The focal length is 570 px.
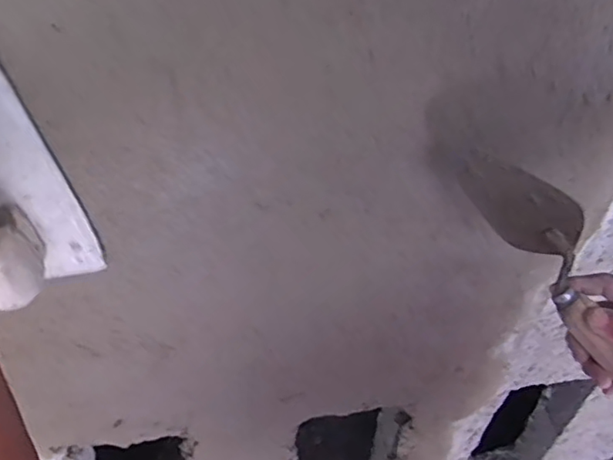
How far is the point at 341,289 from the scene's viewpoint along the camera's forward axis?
0.617m

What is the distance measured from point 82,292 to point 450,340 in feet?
1.453

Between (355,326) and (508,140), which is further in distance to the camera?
(355,326)

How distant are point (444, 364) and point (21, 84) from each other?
1.968 ft

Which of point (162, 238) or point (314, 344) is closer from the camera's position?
point (162, 238)

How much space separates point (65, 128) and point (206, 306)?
23.5cm

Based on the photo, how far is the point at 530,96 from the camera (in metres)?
0.477

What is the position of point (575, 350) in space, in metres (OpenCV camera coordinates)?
(0.229, 0.102, 0.468)

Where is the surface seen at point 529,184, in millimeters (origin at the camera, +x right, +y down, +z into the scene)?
(178, -37, 443)

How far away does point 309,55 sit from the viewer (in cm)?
42.3

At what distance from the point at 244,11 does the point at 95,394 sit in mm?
493

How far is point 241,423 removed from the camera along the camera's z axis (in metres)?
0.780

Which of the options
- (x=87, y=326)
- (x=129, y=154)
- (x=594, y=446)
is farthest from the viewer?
(x=594, y=446)

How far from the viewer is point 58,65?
0.405 meters

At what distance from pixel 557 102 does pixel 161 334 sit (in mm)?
460

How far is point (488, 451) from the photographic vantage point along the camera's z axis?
124.7cm

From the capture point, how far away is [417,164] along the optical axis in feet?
1.680

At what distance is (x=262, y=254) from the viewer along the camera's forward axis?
0.558 metres

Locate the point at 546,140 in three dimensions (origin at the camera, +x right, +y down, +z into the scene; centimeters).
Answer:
(22.0, -8.2, 50.7)

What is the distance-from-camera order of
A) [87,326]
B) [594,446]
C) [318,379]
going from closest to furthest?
[87,326], [318,379], [594,446]

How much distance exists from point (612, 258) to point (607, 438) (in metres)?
0.569

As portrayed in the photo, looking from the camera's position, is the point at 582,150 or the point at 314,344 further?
the point at 314,344

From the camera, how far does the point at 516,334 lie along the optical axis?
738 mm
